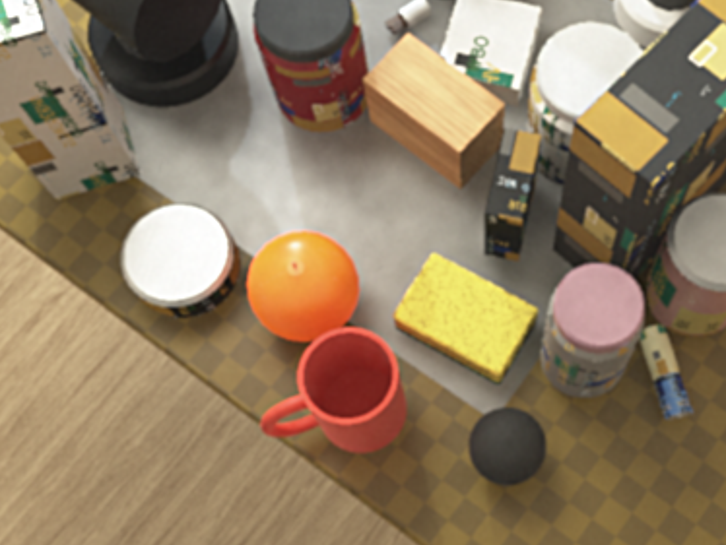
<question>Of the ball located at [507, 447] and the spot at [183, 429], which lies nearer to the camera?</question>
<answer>the ball located at [507, 447]</answer>
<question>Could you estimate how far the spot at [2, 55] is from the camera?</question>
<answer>roughly 72.4 cm</answer>
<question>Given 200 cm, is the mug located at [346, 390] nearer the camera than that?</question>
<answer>yes</answer>
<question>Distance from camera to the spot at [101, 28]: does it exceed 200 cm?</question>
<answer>no</answer>
